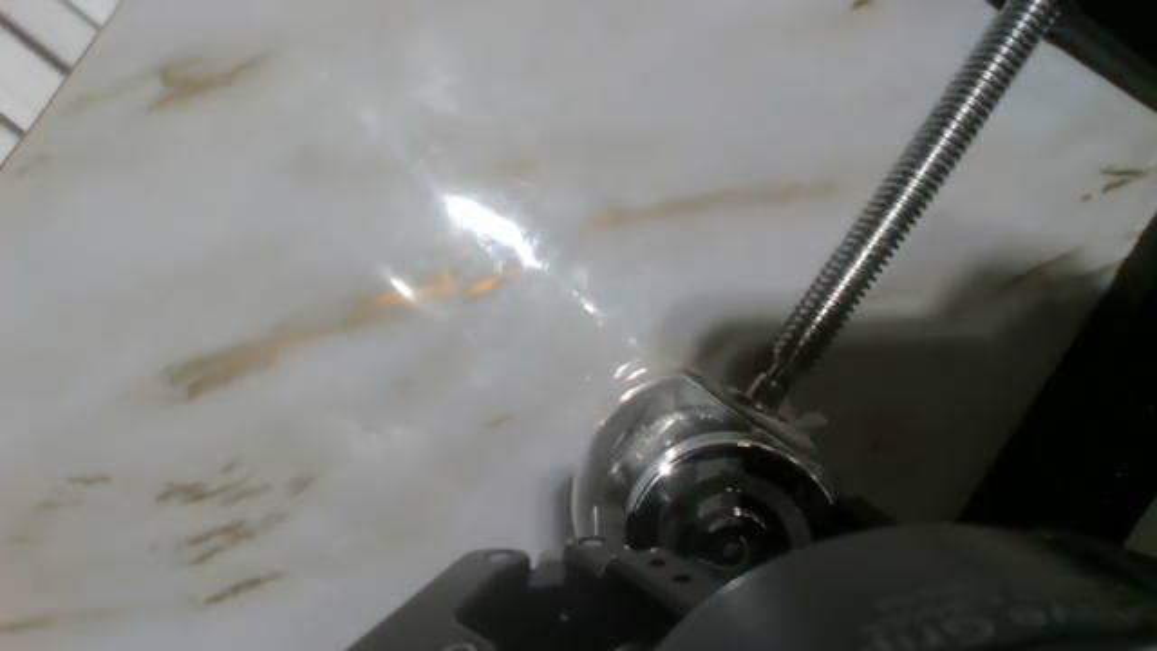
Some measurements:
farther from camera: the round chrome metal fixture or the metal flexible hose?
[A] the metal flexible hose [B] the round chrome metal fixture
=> A
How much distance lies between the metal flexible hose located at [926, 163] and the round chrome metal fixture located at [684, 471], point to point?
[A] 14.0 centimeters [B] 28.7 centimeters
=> A
